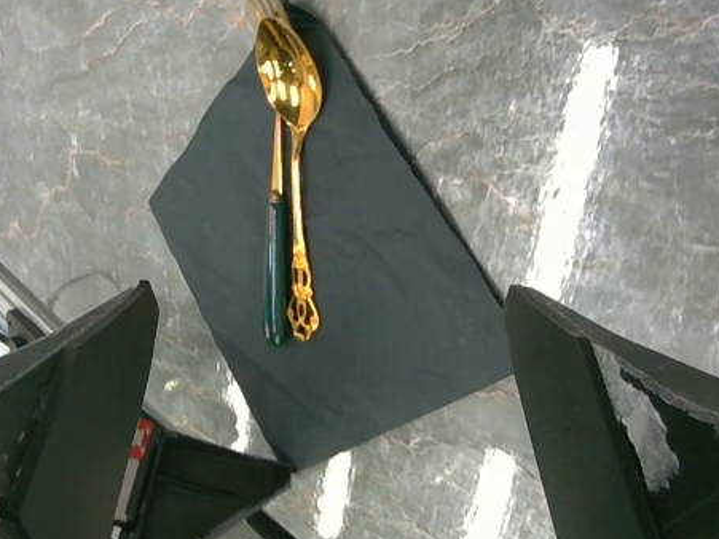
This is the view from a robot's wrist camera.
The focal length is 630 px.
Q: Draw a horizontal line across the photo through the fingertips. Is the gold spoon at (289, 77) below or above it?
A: above
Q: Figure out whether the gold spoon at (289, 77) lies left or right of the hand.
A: left
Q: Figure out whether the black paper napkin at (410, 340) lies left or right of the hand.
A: right
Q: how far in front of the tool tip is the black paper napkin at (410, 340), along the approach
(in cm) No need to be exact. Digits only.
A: 6
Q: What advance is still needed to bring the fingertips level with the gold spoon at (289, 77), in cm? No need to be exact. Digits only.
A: 15
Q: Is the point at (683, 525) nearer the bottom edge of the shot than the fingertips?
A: yes
